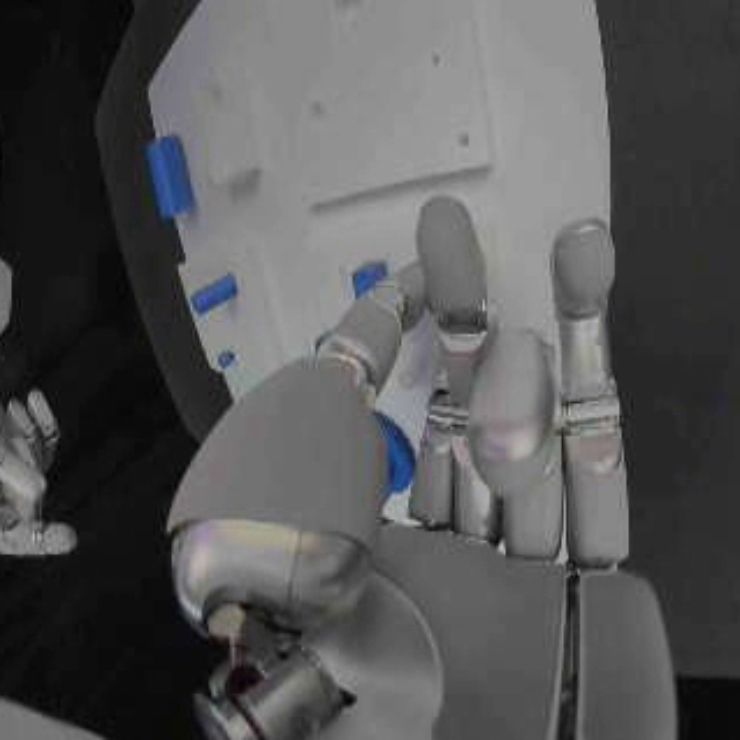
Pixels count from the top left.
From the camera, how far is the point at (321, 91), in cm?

Approx. 13.6 centimeters.

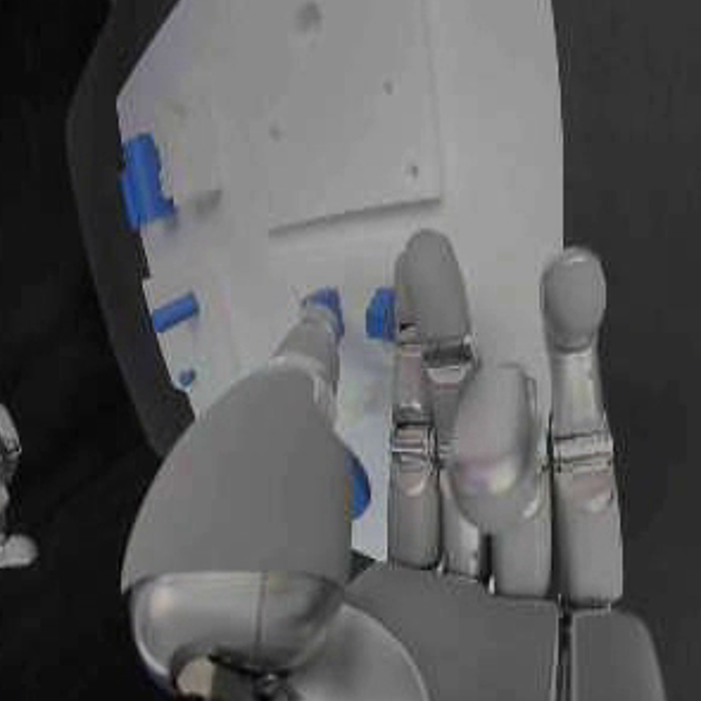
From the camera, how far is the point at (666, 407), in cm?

Approx. 9.5 centimeters.

